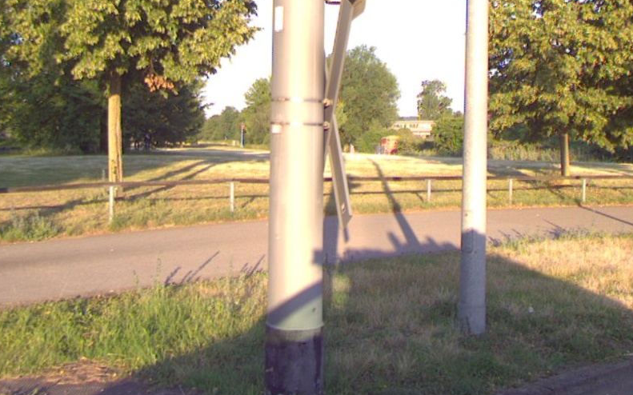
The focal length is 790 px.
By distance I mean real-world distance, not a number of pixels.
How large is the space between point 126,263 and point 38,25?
664cm

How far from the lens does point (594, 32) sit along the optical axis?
1910 cm

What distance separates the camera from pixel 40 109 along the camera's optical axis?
3884 centimetres

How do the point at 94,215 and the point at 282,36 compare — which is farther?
the point at 94,215

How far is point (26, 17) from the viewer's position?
14034 millimetres

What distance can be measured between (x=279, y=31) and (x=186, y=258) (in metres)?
5.63

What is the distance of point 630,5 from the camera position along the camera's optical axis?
61.9ft

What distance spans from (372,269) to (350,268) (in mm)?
261

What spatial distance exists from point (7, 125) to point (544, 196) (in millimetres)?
30540

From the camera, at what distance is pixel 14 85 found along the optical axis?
126ft

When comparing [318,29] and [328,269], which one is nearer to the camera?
[318,29]

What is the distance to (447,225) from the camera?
44.2 feet

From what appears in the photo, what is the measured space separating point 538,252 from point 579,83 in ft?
43.2

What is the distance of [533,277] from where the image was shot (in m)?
8.18

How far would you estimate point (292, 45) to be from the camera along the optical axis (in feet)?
14.5

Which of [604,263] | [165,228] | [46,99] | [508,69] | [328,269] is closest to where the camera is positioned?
[328,269]

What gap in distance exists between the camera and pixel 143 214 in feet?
42.9

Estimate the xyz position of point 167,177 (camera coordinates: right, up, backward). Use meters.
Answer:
(-2.53, 0.32, -13.34)

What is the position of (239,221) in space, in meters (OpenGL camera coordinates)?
(-1.30, -0.39, -13.31)

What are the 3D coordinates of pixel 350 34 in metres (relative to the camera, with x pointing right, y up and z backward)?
(0.19, 0.88, -4.43)

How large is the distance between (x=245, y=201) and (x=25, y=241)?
576 cm

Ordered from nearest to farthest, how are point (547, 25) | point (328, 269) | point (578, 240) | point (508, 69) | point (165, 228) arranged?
point (328, 269) → point (578, 240) → point (165, 228) → point (547, 25) → point (508, 69)

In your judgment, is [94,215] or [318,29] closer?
[318,29]
